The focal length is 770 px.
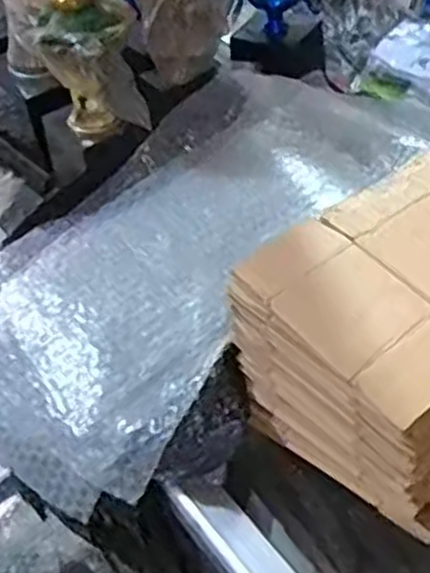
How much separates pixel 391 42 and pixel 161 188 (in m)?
2.033

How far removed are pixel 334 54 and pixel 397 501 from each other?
7.506 feet

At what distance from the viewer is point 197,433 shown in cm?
56.1

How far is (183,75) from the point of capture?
0.715 meters

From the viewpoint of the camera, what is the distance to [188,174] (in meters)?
0.709

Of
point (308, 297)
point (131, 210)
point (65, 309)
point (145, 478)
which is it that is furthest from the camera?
point (131, 210)

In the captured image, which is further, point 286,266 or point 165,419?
point 165,419

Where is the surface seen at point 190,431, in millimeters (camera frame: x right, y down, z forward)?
(-15, 100, 561)

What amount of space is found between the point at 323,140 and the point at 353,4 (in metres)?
2.075

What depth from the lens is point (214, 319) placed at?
0.595 metres

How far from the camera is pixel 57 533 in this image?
43.01 inches

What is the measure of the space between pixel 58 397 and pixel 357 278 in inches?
9.61

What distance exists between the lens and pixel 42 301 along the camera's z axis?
0.626 m

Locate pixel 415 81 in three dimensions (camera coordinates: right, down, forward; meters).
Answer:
(0.632, -0.646, 2.321)

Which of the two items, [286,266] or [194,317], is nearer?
[286,266]

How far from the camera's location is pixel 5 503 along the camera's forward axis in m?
1.142

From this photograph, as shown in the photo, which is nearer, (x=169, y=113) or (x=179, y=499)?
(x=179, y=499)

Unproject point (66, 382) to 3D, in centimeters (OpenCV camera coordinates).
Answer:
(-10.7, 6.8, 59.5)

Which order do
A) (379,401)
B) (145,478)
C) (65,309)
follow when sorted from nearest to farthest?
1. (379,401)
2. (145,478)
3. (65,309)

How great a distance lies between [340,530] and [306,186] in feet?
0.962

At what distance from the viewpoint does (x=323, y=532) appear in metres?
0.670

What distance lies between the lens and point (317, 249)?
19.83 inches

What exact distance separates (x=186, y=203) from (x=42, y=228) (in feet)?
0.410
